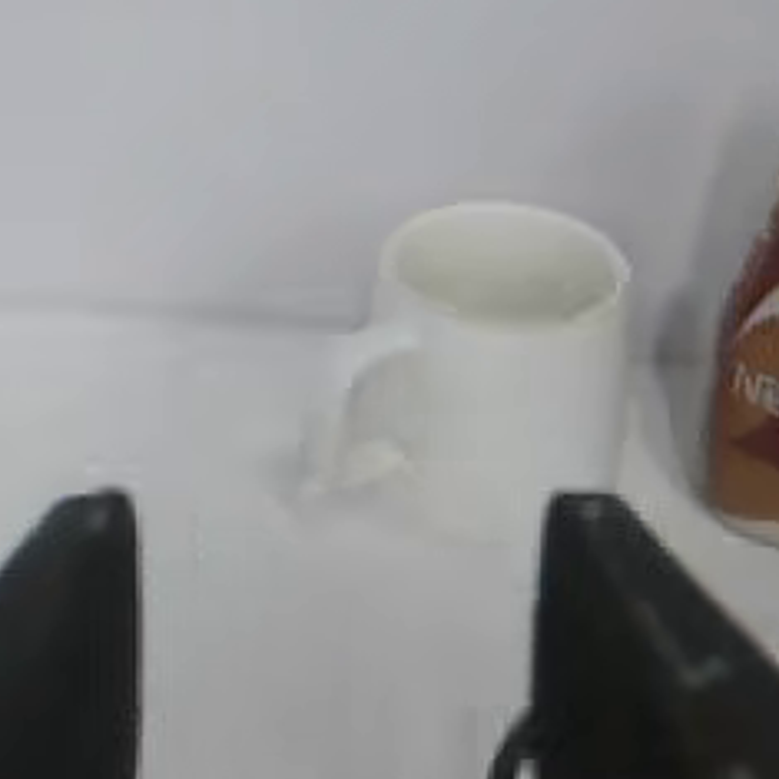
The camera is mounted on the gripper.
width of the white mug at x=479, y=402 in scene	0.094 metres
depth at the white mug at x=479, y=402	0.514 metres
